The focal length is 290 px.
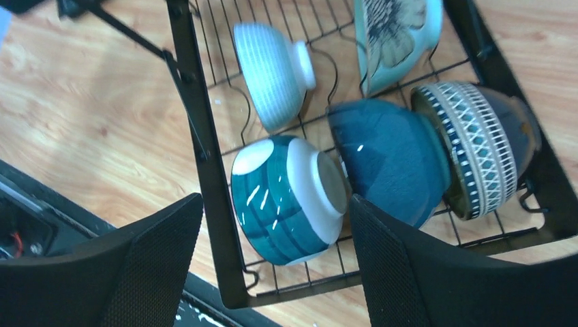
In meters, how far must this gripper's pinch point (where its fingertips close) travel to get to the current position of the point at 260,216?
0.07

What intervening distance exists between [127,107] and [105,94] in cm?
5.6

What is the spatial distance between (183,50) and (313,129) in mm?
177

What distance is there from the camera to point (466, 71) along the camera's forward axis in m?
0.30

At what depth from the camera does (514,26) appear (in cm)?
29.1

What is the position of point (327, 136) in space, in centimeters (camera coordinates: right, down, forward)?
(4.6, -2.9, 33.3)

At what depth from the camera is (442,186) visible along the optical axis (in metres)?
0.20

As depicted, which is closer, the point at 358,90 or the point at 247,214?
the point at 247,214

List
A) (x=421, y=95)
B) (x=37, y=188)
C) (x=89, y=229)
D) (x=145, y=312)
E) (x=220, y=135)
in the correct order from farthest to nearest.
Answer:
(x=37, y=188), (x=89, y=229), (x=220, y=135), (x=421, y=95), (x=145, y=312)

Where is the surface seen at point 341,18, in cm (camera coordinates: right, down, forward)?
(6.5, -17.1, 34.7)

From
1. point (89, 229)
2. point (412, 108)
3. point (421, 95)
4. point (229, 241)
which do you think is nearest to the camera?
point (421, 95)

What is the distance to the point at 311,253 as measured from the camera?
0.23m

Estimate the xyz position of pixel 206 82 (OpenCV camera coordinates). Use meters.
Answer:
(-0.108, -0.108, 0.398)

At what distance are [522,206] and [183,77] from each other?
356mm

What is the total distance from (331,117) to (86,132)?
421 millimetres

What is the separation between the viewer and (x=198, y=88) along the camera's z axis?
35.2 centimetres

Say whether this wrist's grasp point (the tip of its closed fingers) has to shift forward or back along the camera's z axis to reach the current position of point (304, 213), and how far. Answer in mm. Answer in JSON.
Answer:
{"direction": "forward", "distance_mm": 63}

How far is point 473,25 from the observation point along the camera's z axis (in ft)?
0.79

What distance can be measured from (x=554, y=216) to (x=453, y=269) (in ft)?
0.81

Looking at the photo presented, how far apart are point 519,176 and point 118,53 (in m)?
0.53

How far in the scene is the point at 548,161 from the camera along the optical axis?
213 mm

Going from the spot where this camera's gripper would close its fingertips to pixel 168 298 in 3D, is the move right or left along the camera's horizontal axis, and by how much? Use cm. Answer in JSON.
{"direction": "left", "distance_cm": 3.7}

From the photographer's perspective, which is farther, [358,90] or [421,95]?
[358,90]

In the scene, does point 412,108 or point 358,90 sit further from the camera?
point 358,90

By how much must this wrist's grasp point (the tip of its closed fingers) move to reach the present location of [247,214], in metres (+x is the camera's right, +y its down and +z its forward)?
(-0.023, 0.020, 0.069)

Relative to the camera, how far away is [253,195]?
8.53 inches

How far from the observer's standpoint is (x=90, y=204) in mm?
428
